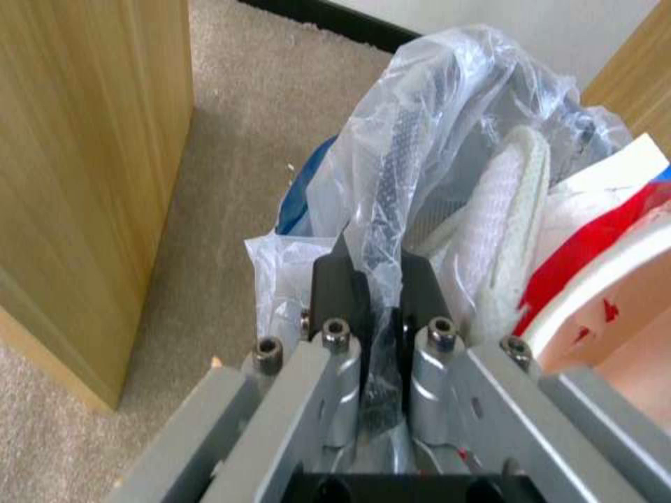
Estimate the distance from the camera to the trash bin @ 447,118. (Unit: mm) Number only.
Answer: 144
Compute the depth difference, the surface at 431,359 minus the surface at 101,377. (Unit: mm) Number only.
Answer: -246
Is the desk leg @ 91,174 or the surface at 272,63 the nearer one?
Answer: desk leg @ 91,174
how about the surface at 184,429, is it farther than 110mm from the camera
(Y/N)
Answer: N
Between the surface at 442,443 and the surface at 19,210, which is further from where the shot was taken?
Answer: surface at 19,210
